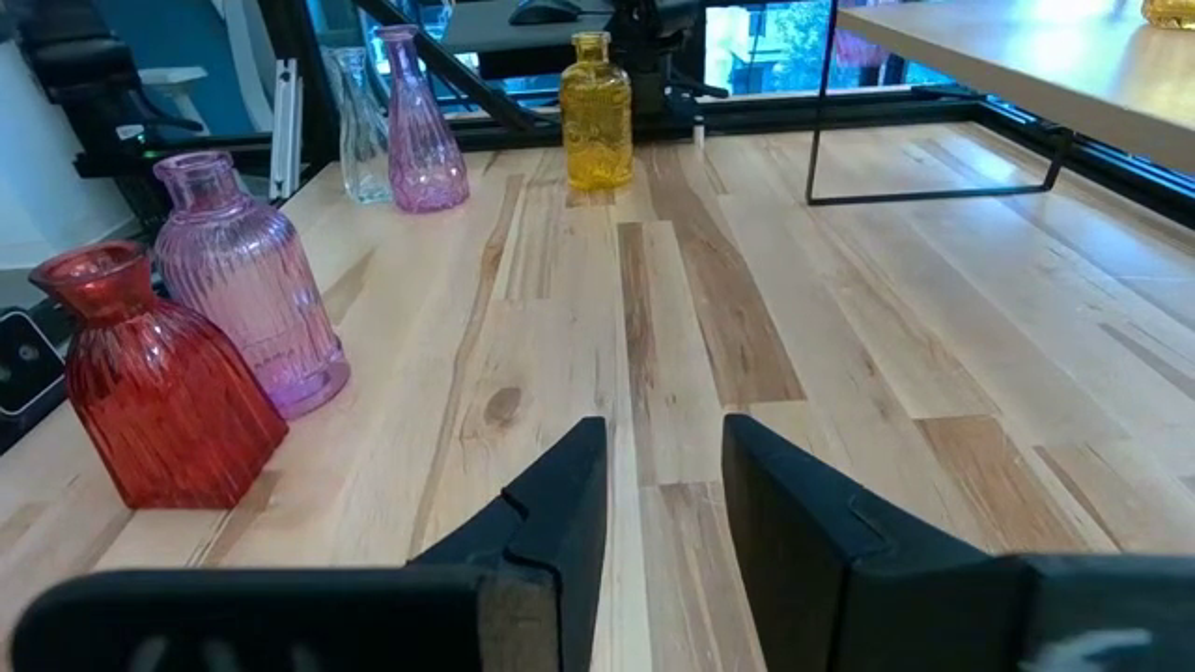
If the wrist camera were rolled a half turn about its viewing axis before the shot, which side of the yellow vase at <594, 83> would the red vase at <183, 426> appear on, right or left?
right
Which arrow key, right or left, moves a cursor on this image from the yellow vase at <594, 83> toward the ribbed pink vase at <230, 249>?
left
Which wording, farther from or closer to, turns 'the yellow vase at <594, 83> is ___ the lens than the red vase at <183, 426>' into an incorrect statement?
closer to
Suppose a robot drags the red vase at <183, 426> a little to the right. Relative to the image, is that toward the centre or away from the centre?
toward the centre
